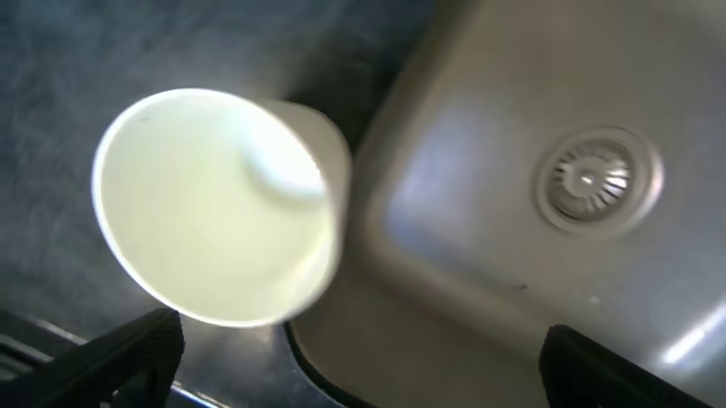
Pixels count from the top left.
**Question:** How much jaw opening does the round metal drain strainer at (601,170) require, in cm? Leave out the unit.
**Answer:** 5.8

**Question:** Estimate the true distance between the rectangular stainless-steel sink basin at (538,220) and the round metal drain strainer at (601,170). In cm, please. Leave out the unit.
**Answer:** 3.7

